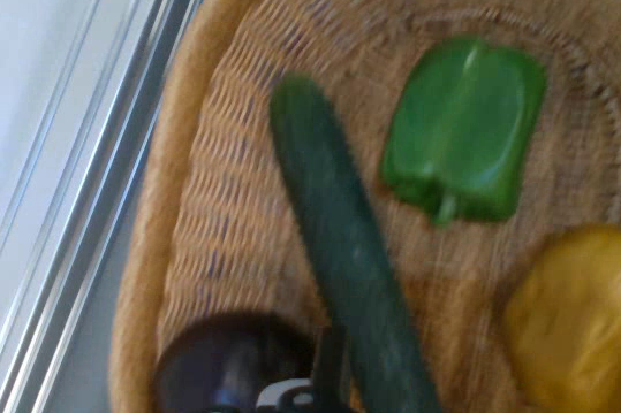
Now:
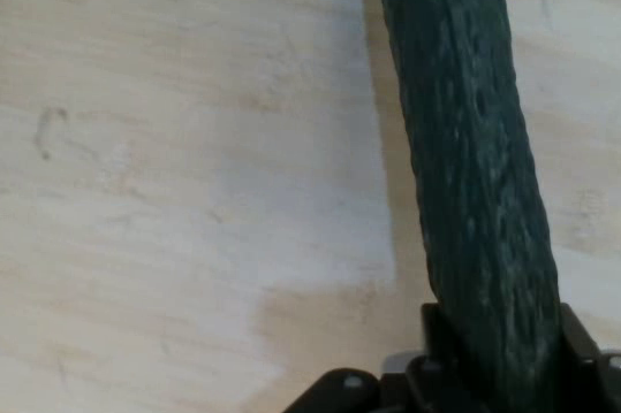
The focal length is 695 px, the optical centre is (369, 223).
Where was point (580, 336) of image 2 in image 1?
on the gripper
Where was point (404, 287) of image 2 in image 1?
out of view
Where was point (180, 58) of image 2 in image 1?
out of view
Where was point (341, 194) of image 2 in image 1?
out of view
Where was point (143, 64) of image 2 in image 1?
out of view
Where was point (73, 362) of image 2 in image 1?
out of view
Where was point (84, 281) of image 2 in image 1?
out of view
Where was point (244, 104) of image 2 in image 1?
out of view
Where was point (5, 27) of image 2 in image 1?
out of view
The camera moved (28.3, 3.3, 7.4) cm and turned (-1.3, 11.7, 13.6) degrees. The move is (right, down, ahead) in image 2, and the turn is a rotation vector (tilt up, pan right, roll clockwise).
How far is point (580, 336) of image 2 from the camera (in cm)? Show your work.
In image 1: it moves with the camera, so can't triangulate
Depth by eye ~ 15.3 cm
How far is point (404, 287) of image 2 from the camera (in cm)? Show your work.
In image 1: out of view, so can't triangulate
Depth by eye ~ 25.7 cm
